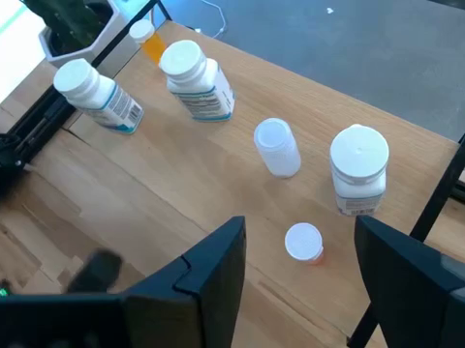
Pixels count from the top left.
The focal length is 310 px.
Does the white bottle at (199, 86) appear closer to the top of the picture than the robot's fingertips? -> yes
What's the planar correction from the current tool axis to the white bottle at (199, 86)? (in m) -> left by 0.083 meters, up by 0.031 meters
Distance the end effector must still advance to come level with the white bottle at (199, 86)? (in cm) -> roughly 20.4 centimeters
